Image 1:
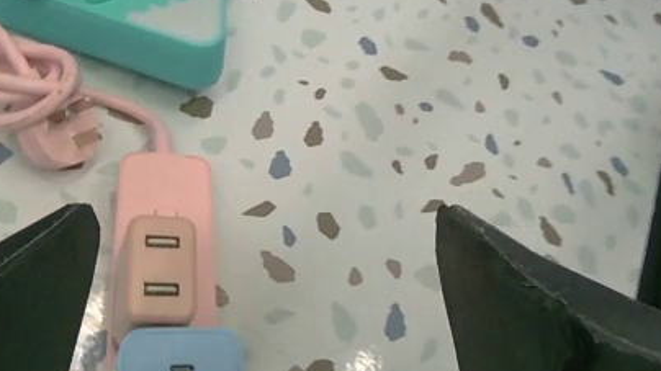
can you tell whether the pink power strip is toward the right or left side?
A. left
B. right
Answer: A. left
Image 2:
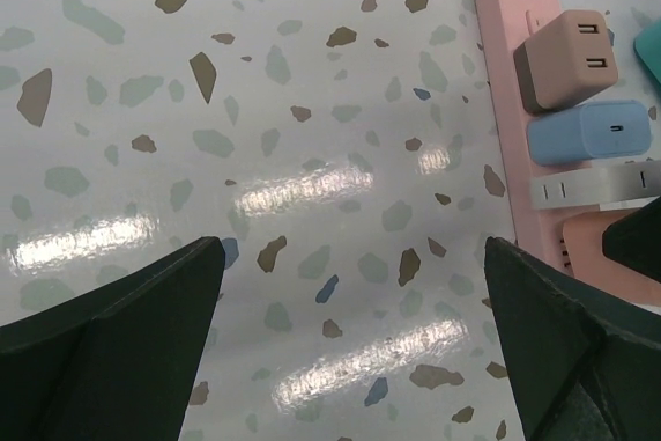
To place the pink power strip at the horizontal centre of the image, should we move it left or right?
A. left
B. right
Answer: A. left
